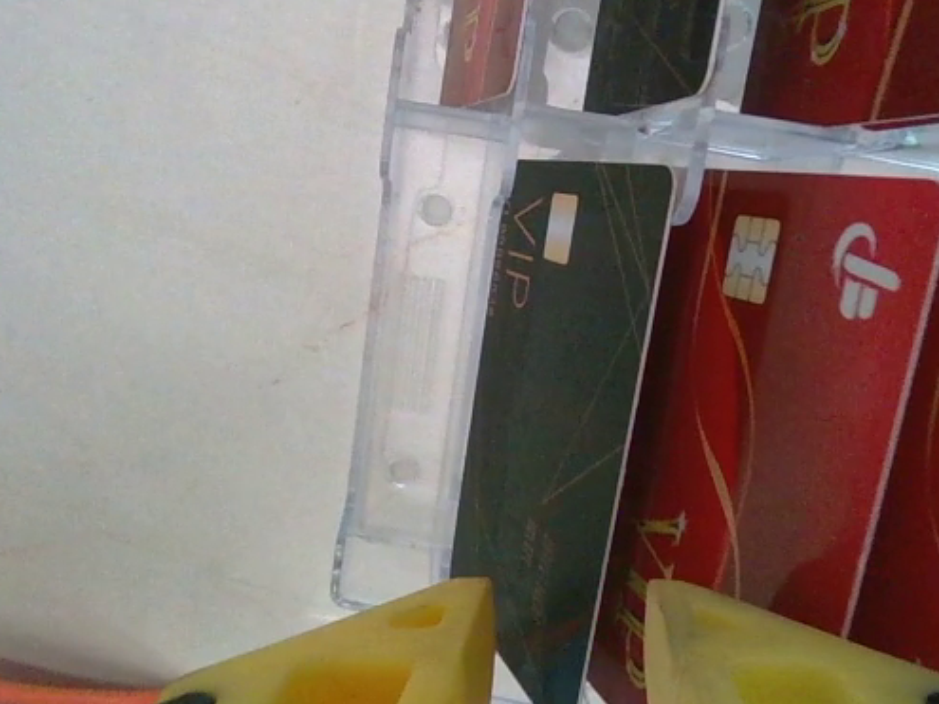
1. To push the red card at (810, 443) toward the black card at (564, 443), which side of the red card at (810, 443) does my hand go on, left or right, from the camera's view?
right
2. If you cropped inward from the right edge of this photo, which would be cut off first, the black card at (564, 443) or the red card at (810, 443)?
the red card
